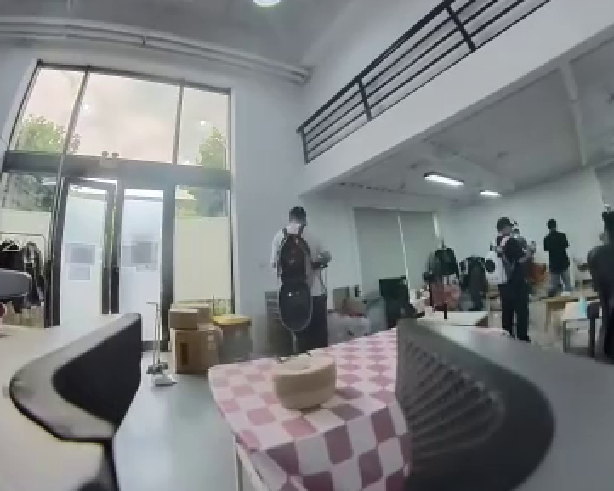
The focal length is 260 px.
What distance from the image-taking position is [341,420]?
1.968ft

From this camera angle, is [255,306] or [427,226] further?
[427,226]

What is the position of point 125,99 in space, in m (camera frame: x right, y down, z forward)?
(-2.947, -2.322, 3.061)

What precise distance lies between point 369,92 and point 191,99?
119.97 inches

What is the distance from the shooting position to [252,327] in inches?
144.11

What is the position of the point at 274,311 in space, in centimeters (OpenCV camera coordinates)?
(-39.9, 86.0, 329.9)

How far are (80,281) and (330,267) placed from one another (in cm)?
387.9

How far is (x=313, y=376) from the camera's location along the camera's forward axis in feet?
2.27

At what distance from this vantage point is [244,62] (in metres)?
3.73

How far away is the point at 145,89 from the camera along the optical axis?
3.26 m

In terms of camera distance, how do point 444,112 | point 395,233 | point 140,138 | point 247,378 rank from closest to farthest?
point 247,378 → point 444,112 → point 140,138 → point 395,233

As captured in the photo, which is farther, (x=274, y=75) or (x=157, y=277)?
(x=274, y=75)

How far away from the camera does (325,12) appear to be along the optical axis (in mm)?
3372

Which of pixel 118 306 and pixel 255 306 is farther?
pixel 255 306

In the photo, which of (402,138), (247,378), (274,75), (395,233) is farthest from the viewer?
(395,233)

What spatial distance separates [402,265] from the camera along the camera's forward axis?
19.410 feet

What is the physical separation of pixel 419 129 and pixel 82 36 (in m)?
5.06

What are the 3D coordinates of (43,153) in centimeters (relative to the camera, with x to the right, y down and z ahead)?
(-369.5, -114.2, 230.1)

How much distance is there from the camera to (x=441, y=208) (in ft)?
23.22

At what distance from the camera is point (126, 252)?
9.896 ft

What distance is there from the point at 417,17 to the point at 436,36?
45.6cm

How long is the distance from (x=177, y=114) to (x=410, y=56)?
363.2 centimetres

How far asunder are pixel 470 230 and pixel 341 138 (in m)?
4.87
